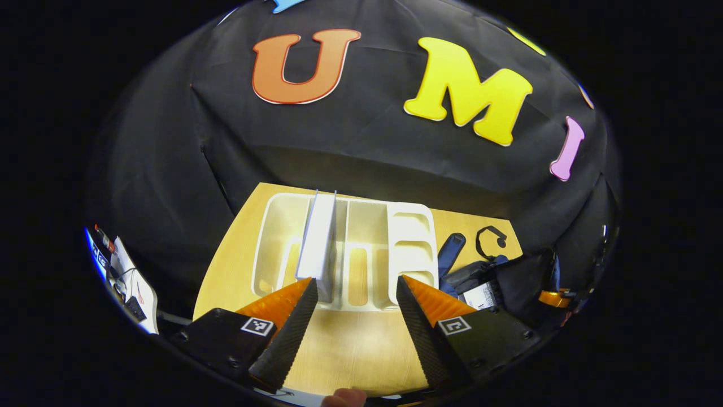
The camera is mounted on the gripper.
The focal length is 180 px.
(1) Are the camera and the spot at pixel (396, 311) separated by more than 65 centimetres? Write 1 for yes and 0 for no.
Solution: 0
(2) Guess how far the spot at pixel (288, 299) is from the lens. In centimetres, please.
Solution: 10.0
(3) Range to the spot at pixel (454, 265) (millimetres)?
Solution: 449
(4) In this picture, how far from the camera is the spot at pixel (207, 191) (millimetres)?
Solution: 525
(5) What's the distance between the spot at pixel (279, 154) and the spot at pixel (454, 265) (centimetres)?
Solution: 65.2
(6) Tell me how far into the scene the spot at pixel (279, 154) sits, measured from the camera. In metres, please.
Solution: 0.493
